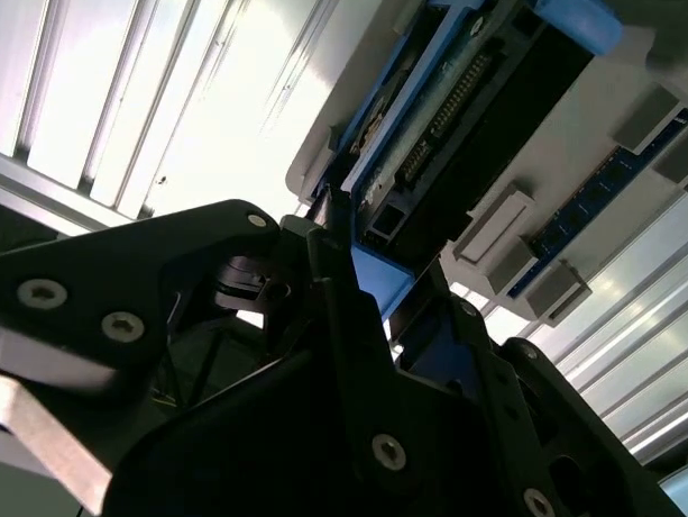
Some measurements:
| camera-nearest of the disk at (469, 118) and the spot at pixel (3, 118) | The disk at (469, 118) |
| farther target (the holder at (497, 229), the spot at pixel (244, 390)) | The holder at (497, 229) |
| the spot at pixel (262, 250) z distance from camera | 11 cm |
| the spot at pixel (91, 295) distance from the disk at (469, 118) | 9 cm |
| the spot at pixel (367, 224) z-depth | 12 cm |
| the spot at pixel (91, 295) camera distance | 7 cm |
